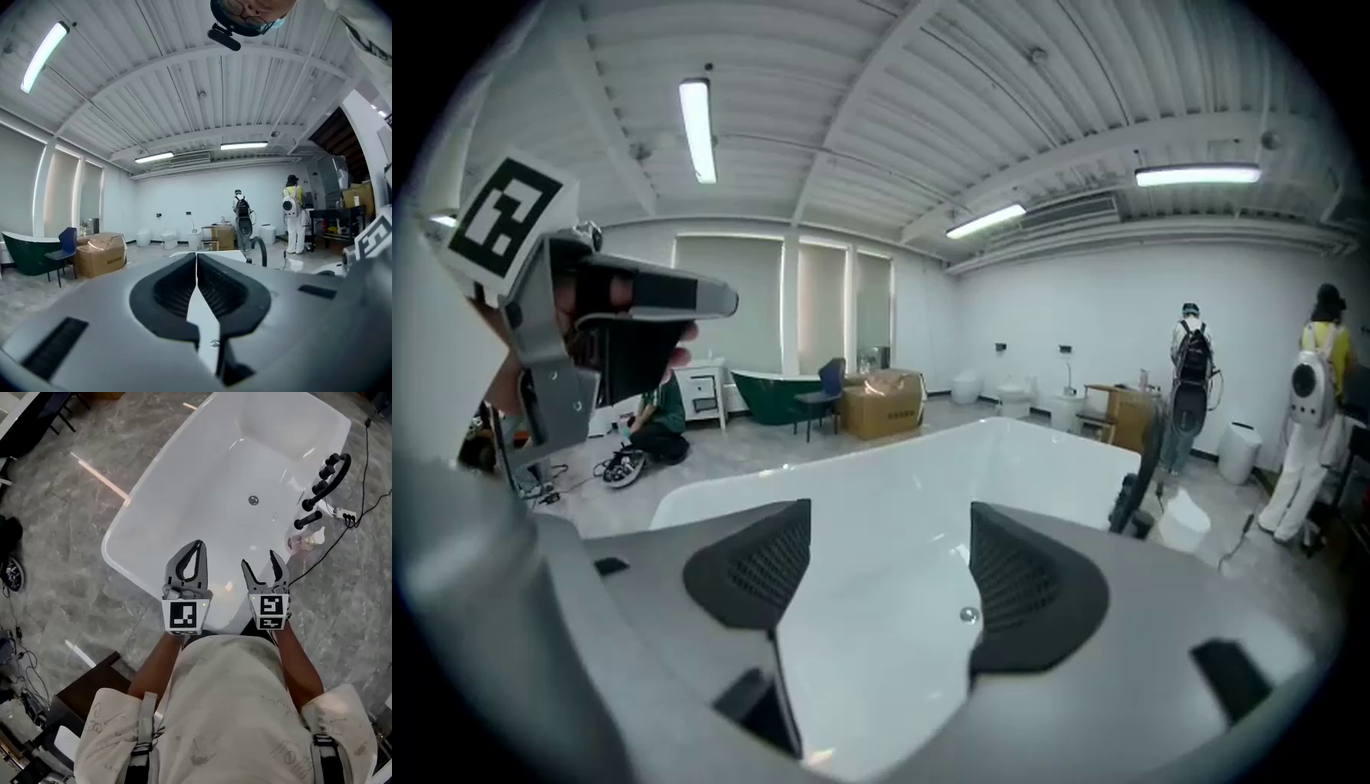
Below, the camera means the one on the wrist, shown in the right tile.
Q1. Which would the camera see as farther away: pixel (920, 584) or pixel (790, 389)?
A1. pixel (790, 389)

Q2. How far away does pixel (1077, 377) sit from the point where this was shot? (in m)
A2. 2.83 m

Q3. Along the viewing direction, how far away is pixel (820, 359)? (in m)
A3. 3.67 m

